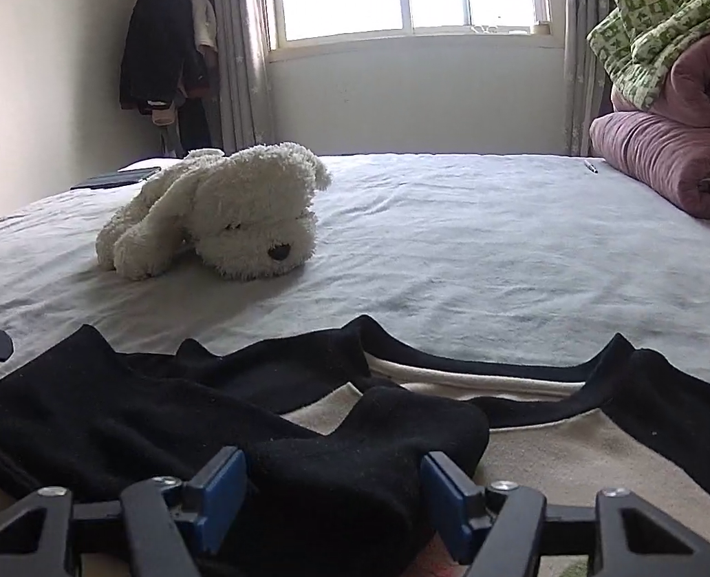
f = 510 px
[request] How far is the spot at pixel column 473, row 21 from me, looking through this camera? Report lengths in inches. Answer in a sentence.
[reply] The spot at pixel column 473, row 21 appears at a camera distance of 87.8in.
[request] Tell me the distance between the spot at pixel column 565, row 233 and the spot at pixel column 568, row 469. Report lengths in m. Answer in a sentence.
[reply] The Euclidean distance from the spot at pixel column 565, row 233 to the spot at pixel column 568, row 469 measures 0.403m.
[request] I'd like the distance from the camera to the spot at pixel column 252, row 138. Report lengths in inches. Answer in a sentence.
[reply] The distance between the lens and the spot at pixel column 252, row 138 is 95.7in.
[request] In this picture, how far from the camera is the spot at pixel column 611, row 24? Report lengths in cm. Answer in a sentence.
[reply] The spot at pixel column 611, row 24 lies at roughly 90.4cm from the camera.
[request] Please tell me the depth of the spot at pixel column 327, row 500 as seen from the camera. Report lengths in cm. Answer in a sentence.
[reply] Looking through the camera, the spot at pixel column 327, row 500 is about 12.6cm away.
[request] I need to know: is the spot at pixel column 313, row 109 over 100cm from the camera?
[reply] yes
